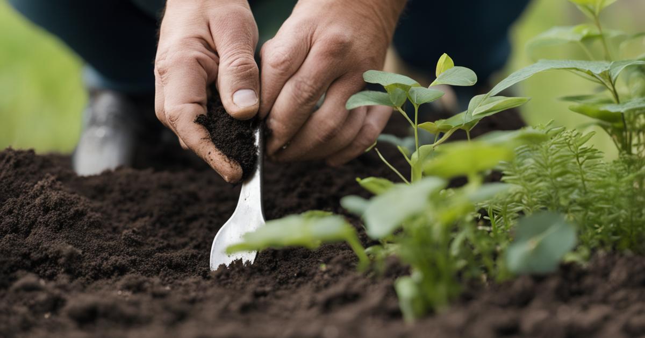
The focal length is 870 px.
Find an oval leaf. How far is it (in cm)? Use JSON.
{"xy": [399, 206], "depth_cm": 43.1}
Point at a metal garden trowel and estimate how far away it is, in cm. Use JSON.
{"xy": [242, 214], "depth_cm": 65.1}
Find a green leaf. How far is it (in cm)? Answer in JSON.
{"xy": [302, 234], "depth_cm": 44.6}
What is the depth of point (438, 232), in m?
0.47
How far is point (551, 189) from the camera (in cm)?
54.3
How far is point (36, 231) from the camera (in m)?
0.63
